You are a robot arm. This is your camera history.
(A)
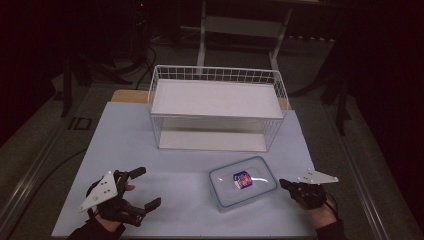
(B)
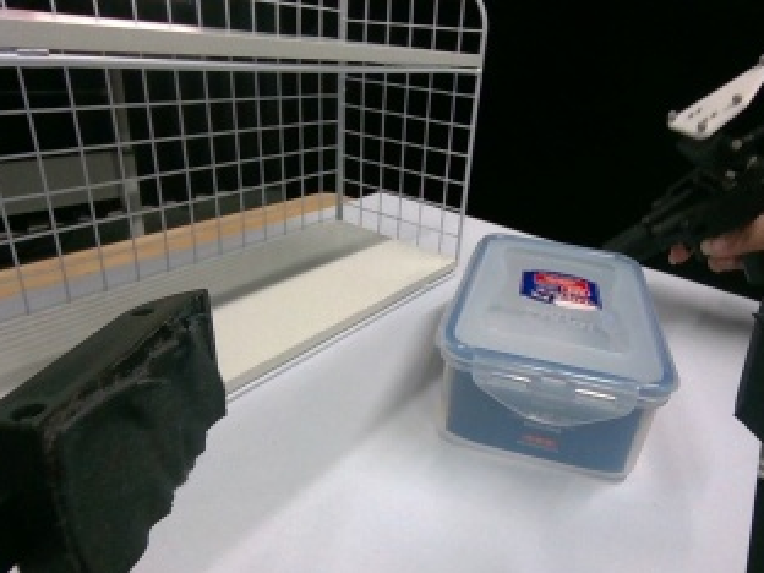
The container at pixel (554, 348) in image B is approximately 12 centimetres in width.
